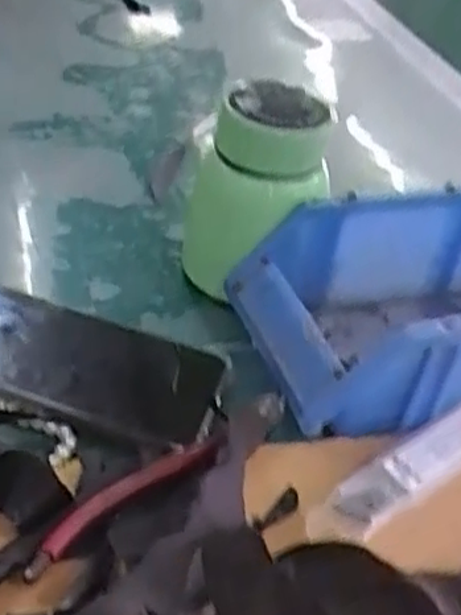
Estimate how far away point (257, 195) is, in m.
0.43
